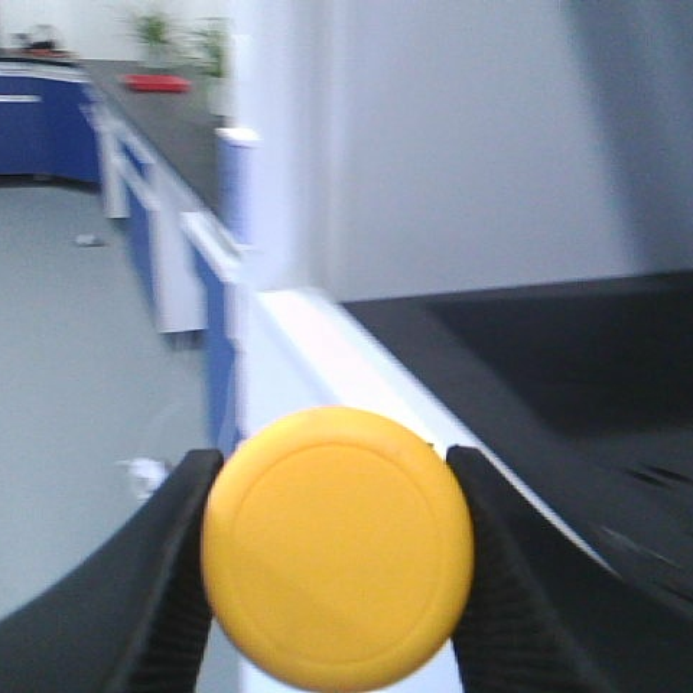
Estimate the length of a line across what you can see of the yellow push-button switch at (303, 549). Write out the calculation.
Actual size ≈ 3.8 cm
Edges: (202, 549), (474, 549)
Apparent size = 474 - 202 = 272 px
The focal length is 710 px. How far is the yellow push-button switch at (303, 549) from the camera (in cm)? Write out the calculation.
Distance from the camera = focal length × actual size / apparent size = 710 × 3.8 / 272 = 9.9 cm
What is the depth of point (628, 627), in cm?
7.2
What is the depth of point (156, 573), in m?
0.08
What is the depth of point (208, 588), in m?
0.10
